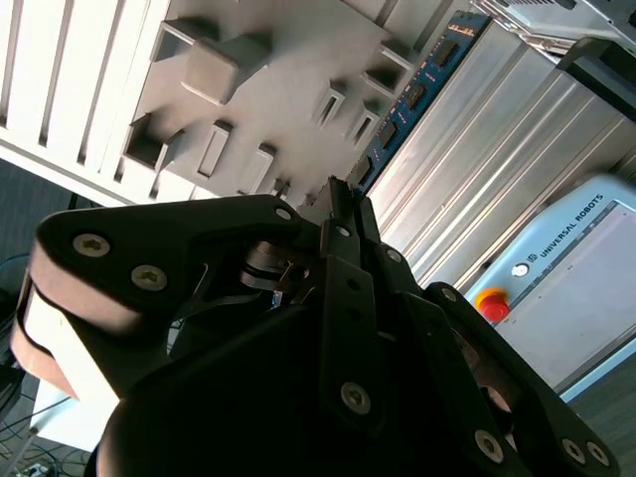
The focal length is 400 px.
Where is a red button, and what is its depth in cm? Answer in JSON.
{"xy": [493, 307], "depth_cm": 41.7}
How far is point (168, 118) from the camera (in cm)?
37.6
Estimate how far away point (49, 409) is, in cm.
171.1
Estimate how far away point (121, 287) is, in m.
0.07
